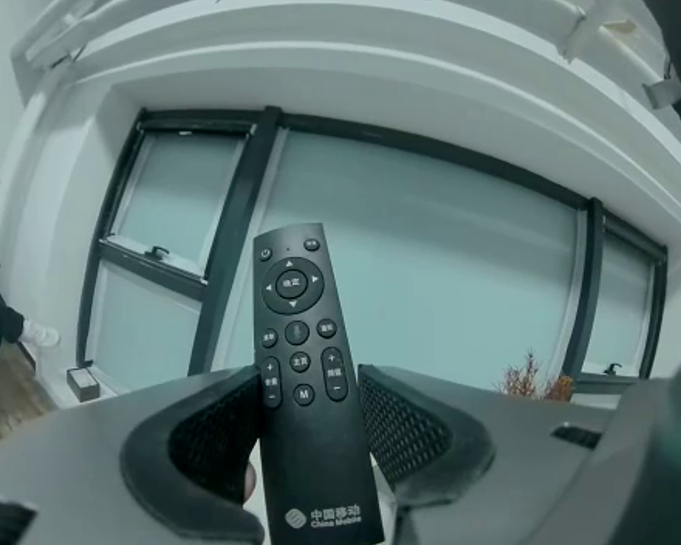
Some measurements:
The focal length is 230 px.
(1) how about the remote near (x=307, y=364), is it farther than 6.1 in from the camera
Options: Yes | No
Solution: No
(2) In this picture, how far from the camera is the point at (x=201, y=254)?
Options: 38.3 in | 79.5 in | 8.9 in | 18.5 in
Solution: 38.3 in
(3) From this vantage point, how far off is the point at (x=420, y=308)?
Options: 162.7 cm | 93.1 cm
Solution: 93.1 cm
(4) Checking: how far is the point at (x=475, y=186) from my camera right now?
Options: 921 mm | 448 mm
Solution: 921 mm
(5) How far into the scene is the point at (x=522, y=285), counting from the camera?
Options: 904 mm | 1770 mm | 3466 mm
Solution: 904 mm
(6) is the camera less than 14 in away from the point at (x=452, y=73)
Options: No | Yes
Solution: No
